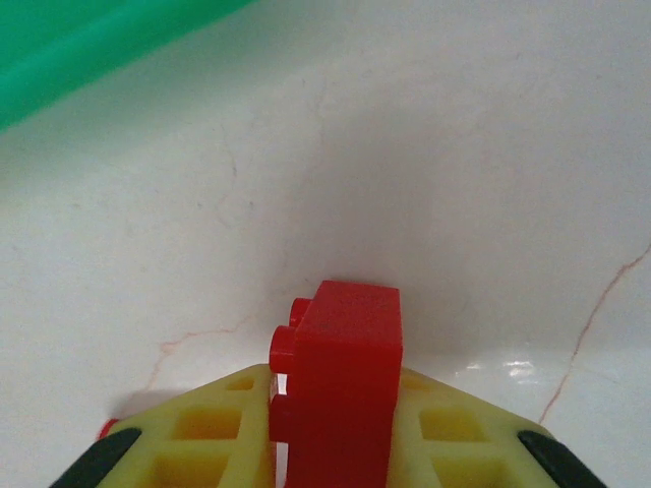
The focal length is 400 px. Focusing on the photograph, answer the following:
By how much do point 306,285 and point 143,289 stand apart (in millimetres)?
46

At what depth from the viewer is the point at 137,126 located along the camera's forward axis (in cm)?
10.1

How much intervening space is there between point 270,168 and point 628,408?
0.109 metres

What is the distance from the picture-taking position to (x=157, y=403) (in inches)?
4.69

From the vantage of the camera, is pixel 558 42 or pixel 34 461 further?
pixel 34 461

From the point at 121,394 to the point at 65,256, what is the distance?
45 mm

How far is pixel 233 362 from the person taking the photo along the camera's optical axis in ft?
0.369

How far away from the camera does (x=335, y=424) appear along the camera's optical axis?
0.073 m

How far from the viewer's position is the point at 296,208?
0.330 feet

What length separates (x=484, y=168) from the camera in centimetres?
9.3

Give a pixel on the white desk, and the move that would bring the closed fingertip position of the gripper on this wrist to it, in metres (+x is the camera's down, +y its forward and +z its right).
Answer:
[489, 203], offset (-0.043, 0.000, 0.038)

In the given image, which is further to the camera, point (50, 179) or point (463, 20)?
point (50, 179)

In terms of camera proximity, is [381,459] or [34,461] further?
[34,461]

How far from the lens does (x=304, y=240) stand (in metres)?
0.102

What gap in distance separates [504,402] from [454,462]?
0.180 feet

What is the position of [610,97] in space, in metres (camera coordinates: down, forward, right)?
(-0.032, 0.086, 0.063)

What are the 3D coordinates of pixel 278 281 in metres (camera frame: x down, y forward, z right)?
(0.010, 0.105, -0.012)

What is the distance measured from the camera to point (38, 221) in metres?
0.111
